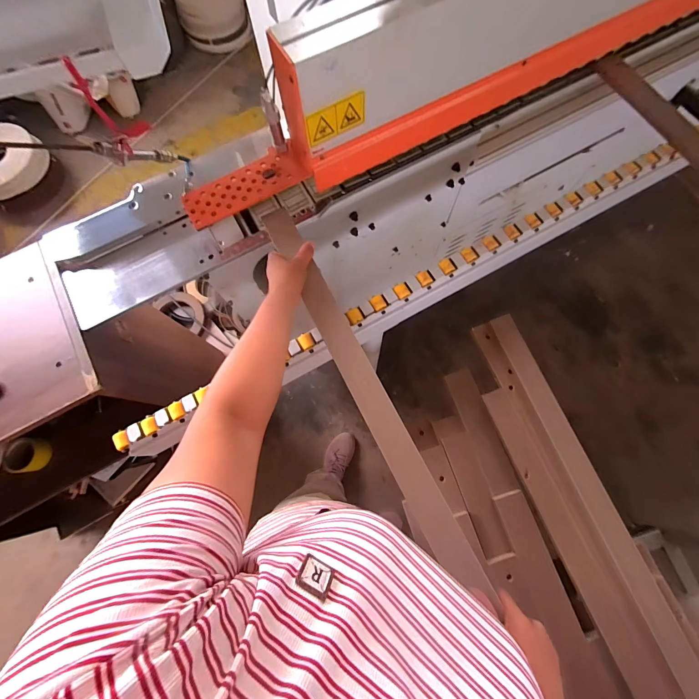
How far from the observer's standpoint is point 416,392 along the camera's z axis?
1.553m

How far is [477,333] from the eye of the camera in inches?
30.15

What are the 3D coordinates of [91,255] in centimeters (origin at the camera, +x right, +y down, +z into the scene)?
(-52.4, -19.0, 66.4)

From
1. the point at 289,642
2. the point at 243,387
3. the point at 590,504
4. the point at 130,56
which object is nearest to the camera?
the point at 289,642

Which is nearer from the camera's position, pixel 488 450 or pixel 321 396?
pixel 488 450

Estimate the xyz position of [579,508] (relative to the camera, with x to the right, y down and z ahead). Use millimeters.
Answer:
(449, 309, 636)

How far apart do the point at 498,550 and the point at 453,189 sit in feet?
2.826

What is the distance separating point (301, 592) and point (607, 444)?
1.982m

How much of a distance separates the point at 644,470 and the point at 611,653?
4.303ft

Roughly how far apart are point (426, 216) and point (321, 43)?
0.573 metres

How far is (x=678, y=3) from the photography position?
2.484ft

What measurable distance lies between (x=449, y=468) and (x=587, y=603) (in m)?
0.330

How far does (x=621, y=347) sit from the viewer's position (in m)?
1.678

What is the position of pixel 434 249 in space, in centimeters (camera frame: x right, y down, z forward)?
(30.2, -35.7, 116.1)

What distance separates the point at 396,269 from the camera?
1.136m

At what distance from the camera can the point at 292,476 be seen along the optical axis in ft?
4.785

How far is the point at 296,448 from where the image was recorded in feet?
5.035

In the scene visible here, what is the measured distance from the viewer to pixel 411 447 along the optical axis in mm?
487

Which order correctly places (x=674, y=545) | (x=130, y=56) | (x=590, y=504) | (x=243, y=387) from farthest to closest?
(x=674, y=545) → (x=590, y=504) → (x=130, y=56) → (x=243, y=387)

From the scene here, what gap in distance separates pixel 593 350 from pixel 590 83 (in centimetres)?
133.6

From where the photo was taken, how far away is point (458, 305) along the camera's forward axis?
5.403 feet

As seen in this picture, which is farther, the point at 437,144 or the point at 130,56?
the point at 437,144

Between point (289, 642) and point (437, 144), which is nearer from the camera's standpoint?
point (289, 642)
